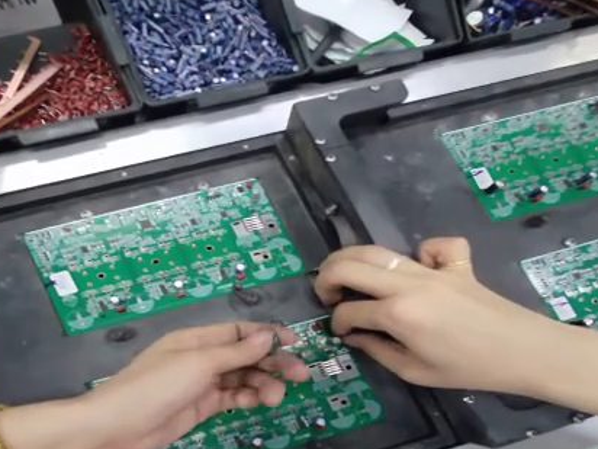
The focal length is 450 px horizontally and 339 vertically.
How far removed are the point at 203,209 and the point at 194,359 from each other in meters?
0.155

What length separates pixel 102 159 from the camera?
12.44 inches

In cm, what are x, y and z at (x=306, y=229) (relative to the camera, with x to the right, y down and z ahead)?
(0.3, 0.8, 31.9)

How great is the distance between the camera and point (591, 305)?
32.8cm

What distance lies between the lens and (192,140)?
332mm

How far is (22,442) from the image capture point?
0.150 meters

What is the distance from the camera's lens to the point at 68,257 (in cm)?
28.3

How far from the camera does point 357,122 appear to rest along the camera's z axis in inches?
14.76

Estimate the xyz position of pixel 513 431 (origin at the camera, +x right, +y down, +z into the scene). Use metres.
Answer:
(0.116, 0.147, 0.227)

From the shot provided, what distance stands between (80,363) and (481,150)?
34.0 cm

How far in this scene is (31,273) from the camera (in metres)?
0.276

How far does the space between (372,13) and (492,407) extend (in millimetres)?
377

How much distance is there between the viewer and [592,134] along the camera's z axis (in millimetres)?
403

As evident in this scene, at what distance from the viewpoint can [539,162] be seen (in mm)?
383

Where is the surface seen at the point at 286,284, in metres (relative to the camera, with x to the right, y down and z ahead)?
(-0.010, 0.053, 0.297)
